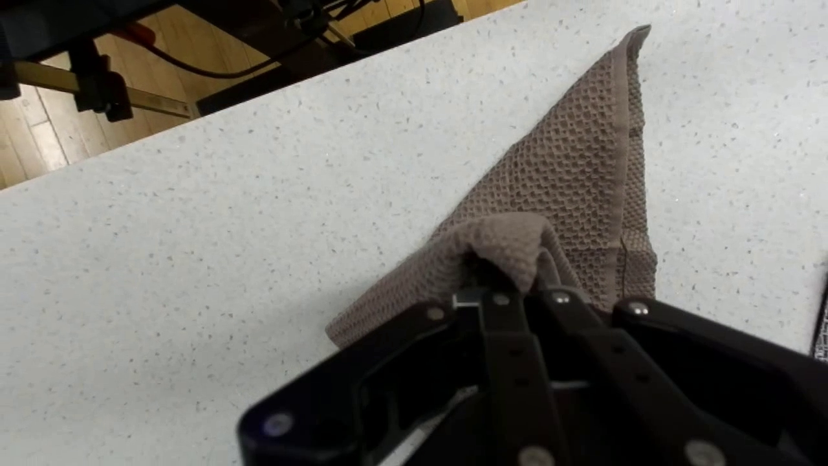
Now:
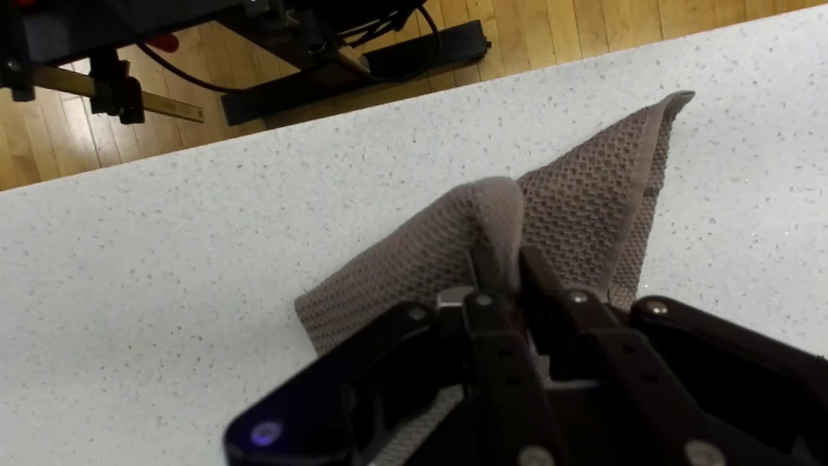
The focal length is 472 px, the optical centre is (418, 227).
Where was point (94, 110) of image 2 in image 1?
[80, 107]
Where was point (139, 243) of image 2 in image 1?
[154, 225]
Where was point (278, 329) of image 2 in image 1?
[310, 295]
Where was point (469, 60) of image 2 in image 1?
hidden
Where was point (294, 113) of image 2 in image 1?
hidden
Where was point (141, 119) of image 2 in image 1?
[128, 115]
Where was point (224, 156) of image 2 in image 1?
[233, 123]
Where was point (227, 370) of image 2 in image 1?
[262, 344]
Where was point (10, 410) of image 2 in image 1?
[39, 418]
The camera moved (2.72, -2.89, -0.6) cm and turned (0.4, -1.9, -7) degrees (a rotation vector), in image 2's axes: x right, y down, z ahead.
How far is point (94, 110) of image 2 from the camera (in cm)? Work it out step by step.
In image 1: (80, 107)
Lens distortion: small
With the camera's turn undone = (80, 107) rotated by (-0.4, 1.9, 7) degrees = (120, 75)
Parallax in y = 75 - 110 = -35 px
Pixels from centre = 75 - 227 = -152 px
Depth = (focal length · move down - pixels from centre · move ahead) / parallax = (472 · (-2.89) - (-152) · (-0.6)) / (-35) = (-1364.08 - 91.2) / (-35) = -1455.28 / (-35) = 41.6 cm
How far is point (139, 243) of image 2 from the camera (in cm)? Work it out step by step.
In image 1: (154, 225)
Lens distortion: small
With the camera's turn undone = (154, 225) rotated by (-0.4, 1.9, 7) degrees = (176, 198)
Parallax in y = 198 - 243 = -45 px
Pixels from centre = 198 - 227 = -29 px
Depth = (focal length · move down - pixels from centre · move ahead) / parallax = (472 · (-2.89) - (-29) · (-0.6)) / (-45) = (-1364.08 - 17.4) / (-45) = -1381.48 / (-45) = 30.7 cm
